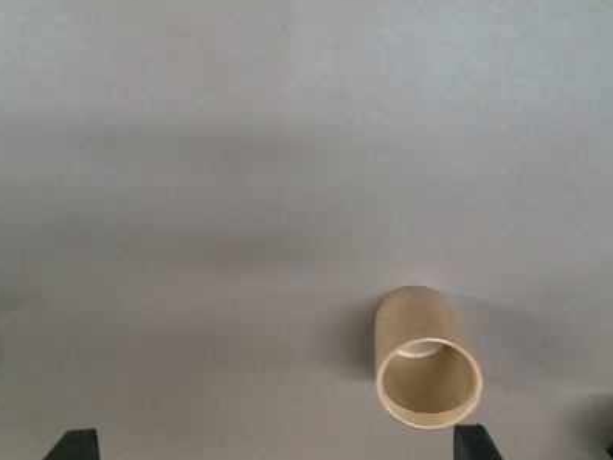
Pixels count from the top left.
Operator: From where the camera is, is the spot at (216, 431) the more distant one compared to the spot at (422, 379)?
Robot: yes
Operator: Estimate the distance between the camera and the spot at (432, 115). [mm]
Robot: about 545 millimetres
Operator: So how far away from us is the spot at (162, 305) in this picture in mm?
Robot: about 615 millimetres
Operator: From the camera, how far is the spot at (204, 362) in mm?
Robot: about 627 millimetres
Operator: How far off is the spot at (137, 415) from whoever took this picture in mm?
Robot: about 650 millimetres
